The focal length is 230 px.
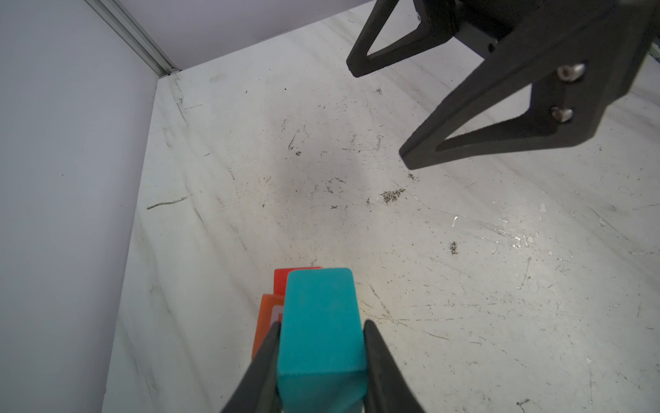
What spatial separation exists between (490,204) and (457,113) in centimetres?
20.4

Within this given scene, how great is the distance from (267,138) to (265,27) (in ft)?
0.94

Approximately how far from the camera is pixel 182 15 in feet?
1.47

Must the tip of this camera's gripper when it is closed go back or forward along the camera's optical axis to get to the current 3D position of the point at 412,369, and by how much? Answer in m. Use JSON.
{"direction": "forward", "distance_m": 0.124}

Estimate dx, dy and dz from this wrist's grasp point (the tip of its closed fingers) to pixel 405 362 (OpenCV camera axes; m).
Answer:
(0.078, 0.091, 0.127)

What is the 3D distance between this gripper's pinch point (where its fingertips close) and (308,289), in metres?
0.02

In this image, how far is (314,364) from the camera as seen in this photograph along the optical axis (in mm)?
74

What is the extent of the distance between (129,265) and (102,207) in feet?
0.30

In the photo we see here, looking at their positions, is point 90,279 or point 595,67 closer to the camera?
point 595,67

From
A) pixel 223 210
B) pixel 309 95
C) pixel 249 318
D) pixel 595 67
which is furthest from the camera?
pixel 309 95

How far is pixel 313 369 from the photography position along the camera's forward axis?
7.3 cm

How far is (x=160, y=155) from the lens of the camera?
0.39m

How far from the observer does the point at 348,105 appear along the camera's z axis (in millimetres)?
342

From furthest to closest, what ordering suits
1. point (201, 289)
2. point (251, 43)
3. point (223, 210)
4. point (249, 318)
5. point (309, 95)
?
point (251, 43) > point (309, 95) > point (223, 210) > point (201, 289) > point (249, 318)

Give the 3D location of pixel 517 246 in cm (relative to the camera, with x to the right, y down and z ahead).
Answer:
(19.4, 4.0, 23.3)

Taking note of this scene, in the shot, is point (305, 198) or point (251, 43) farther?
point (251, 43)

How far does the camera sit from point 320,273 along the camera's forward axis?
104 mm

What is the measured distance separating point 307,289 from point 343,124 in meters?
0.28

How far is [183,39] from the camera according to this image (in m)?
0.48

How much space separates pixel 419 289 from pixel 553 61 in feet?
0.68

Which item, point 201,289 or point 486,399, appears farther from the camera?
point 201,289

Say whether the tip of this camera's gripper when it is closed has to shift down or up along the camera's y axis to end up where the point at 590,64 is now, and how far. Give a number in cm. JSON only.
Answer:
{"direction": "up", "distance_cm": 9.4}

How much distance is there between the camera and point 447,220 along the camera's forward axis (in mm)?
256

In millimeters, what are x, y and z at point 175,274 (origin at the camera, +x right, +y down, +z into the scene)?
(-197, 89, 308)

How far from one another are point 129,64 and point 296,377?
59.1cm

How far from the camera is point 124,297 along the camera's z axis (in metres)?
0.31

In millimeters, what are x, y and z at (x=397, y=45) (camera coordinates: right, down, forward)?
(54, -109, 172)
